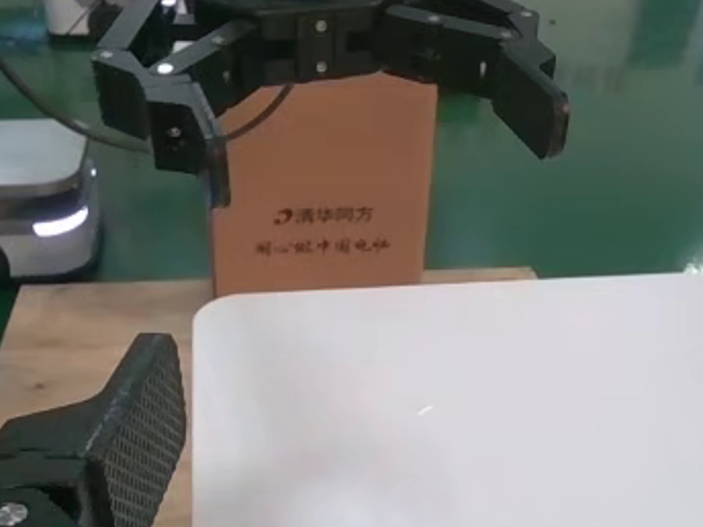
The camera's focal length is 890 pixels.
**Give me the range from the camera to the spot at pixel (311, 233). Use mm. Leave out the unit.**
1712

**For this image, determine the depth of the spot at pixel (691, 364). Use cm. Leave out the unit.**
79

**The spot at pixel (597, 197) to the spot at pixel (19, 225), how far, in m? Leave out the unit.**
1.48

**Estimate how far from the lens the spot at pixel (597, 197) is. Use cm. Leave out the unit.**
243

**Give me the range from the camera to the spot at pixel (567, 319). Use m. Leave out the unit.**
0.86

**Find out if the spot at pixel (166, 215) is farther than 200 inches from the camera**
No

